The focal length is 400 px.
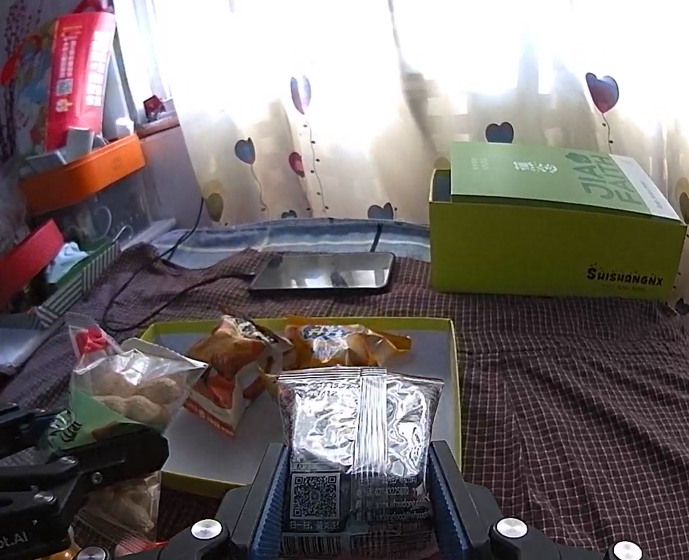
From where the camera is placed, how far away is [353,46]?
541 mm

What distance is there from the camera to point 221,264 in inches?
19.69

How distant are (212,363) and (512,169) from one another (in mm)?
336

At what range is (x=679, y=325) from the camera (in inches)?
11.54

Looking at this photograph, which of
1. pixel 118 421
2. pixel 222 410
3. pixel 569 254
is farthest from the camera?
pixel 569 254

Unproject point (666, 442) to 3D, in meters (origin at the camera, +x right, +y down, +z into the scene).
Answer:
(0.219, 0.098, 0.186)

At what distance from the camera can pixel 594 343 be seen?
0.291 m

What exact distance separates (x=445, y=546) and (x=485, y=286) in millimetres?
332

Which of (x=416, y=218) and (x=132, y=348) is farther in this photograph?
(x=416, y=218)

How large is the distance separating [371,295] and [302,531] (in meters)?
0.325

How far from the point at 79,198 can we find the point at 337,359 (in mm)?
664

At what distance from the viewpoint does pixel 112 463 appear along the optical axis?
12.0 cm

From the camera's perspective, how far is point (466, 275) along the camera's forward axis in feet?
1.245

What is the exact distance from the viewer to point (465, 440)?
24.1cm

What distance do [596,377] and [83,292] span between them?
0.724m

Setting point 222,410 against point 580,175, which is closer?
point 222,410

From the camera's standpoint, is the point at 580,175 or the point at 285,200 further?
the point at 285,200

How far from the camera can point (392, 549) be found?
0.087 metres

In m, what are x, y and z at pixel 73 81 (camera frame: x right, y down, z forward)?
(-0.516, -0.412, 0.570)

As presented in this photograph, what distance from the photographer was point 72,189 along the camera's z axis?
24.05 inches

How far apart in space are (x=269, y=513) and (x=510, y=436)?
8.12 inches

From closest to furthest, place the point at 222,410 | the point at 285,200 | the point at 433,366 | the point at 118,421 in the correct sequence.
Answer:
the point at 118,421 < the point at 222,410 < the point at 433,366 < the point at 285,200

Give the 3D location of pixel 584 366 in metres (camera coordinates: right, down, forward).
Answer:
(0.191, 0.062, 0.269)
